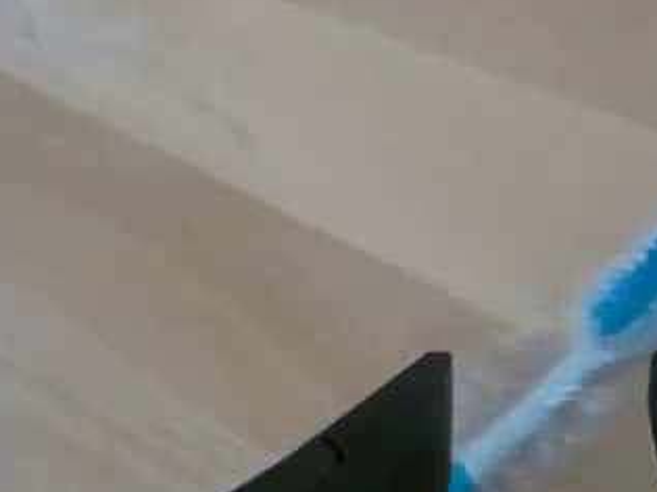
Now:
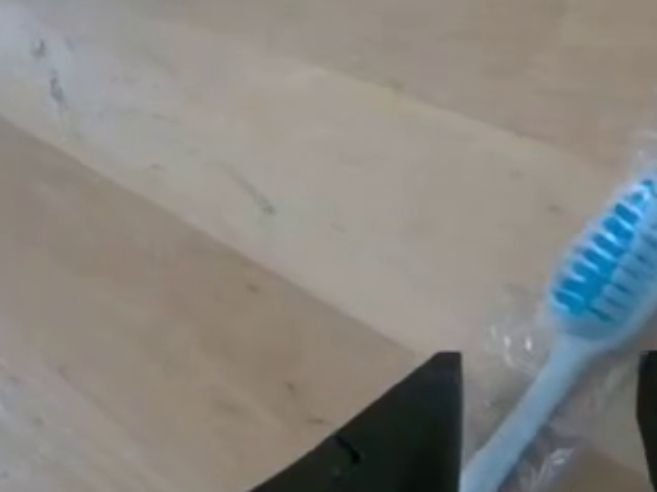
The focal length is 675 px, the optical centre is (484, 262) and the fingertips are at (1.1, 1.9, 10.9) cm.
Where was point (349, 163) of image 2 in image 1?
[340, 108]
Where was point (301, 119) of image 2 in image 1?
[286, 63]
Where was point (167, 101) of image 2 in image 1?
[146, 40]
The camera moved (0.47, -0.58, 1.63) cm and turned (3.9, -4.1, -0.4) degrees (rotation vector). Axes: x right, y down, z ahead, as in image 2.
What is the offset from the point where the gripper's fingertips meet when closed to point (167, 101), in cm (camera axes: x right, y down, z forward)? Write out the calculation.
Same point in image 1: (146, 40)
Lens distortion: small
With the camera's turn undone = (146, 40) rotated by (-3.9, 4.1, 0.4) degrees = (212, 94)
Parallax in x = 212 - 167 = 45 px
Pixels from centre = 212 - 484 = -272 px
Depth = (focal length · move right - pixels from centre · move ahead) / parallax = (675 · 0.47 - (-272) · 1.63) / 45 = (317.25 - (-443.36)) / 45 = 760.61 / 45 = 16.9 cm
Right of the camera = (x - centre x) · depth / focal length = (167 - 484) · 16.9 / 675 = -7.9 cm
Down from the camera = (y - centre y) · depth / focal length = (101 - 262) · 16.9 / 675 = -4.0 cm
From the fingertips = (right, down, depth) - fingertips = (-7.9, -4.0, 16.9) - (1.1, 1.9, 10.9) = (-9.0, -5.9, 6.0) cm
Between the fingers? no
